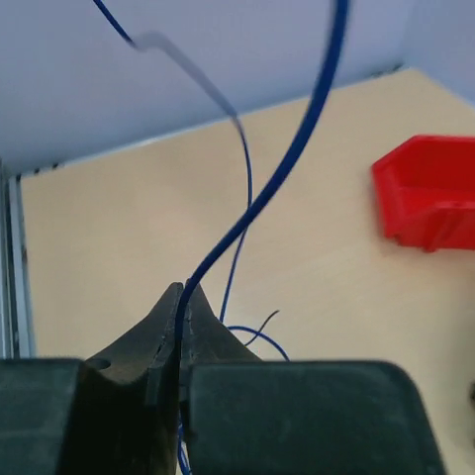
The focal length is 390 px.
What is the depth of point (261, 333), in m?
0.395
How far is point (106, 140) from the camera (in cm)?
65.5
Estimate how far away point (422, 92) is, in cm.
63.3
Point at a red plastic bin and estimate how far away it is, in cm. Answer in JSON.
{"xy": [444, 188], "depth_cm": 48.6}
